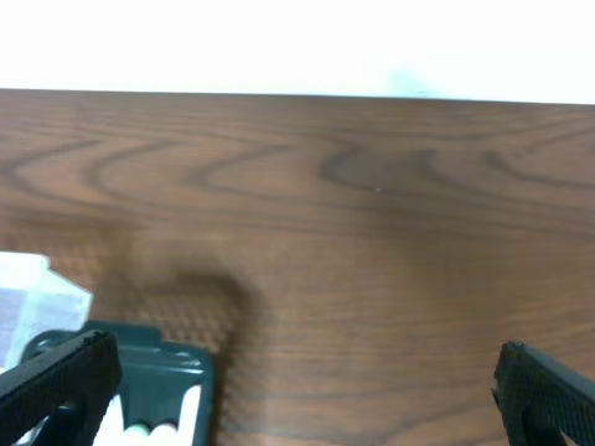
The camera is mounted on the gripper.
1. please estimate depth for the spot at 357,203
approx. 39.5 cm
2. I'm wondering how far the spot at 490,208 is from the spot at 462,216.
approx. 2.9 cm
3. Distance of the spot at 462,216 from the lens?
approx. 38.5 cm
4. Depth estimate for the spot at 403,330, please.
approx. 35.0 cm
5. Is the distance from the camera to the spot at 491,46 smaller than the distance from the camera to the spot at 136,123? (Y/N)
Y
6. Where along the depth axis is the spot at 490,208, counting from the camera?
approx. 38.7 cm
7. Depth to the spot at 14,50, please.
approx. 38.6 cm
